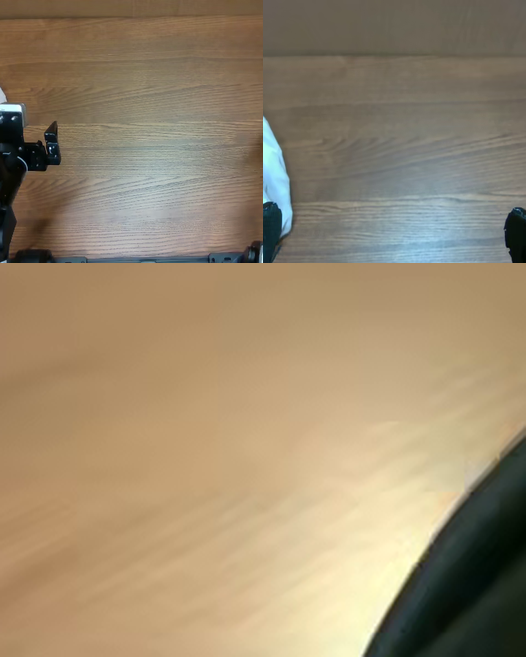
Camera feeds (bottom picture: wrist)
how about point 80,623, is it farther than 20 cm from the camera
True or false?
true

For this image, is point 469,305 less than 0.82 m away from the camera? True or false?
true

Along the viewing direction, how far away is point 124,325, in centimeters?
about 38.3 cm

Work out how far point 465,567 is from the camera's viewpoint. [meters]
about 0.301 m

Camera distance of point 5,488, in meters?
about 0.382 m

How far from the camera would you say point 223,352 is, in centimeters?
about 36.2 cm

